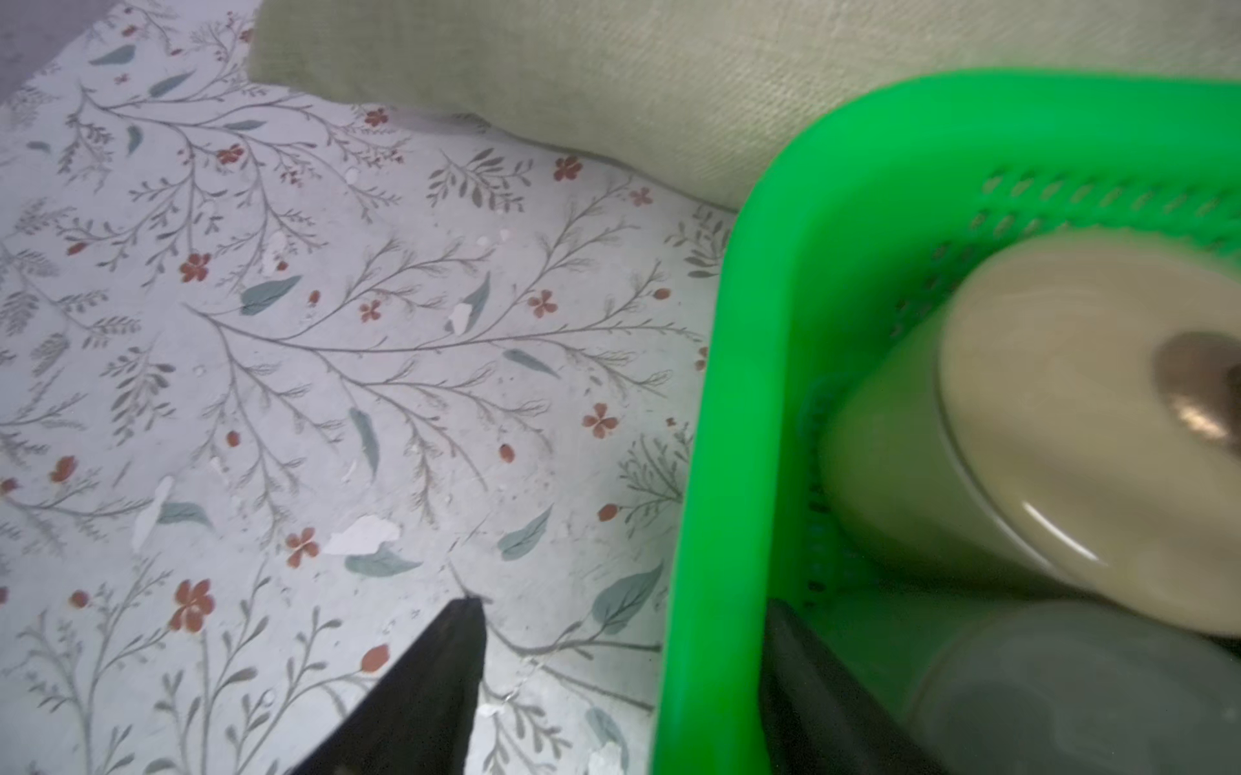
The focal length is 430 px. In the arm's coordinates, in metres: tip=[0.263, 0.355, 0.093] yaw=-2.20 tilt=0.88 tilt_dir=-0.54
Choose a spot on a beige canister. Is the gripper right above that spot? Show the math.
Beige canister: at (1075, 456)
Spot straight below the gripper: (640, 609)
Gap right in the picture ≈ 0.089 m
Gap up in the picture ≈ 0.029 m
Picture right, in the arm's axes = (cos(yaw), sin(yaw)) = (cos(-2.20), sin(-2.20)) = (-0.589, -0.808)
Picture up, in the arm's axes = (-sin(yaw), cos(yaw)) = (0.808, -0.589)
Move = gap right * picture right + gap up * picture up = 0.089 * (-0.589, -0.808) + 0.029 * (0.808, -0.589) = (-0.029, -0.089) m
New position = tip + move = (0.263, 0.355) + (-0.029, -0.089) = (0.234, 0.266) m
Length of the move = sqrt((-0.029)^2 + (-0.089)^2) = 0.094 m
Lined up (within 0.02 m)? 0.094 >= 0.02, so no
